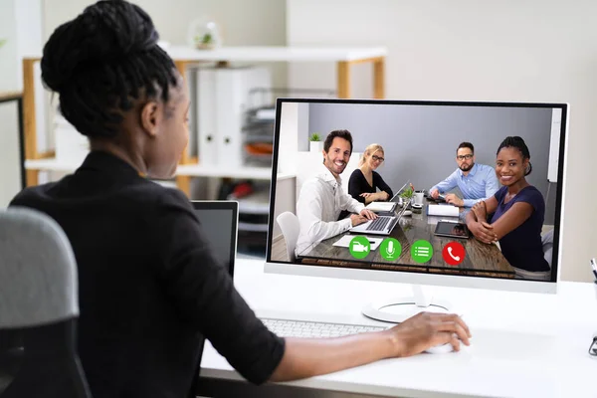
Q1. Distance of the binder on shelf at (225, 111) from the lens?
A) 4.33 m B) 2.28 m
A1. A)

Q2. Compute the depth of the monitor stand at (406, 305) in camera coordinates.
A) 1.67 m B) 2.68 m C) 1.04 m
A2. B)

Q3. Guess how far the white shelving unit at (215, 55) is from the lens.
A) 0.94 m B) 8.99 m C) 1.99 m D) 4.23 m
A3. D)

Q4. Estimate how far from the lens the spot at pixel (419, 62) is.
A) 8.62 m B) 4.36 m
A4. B)

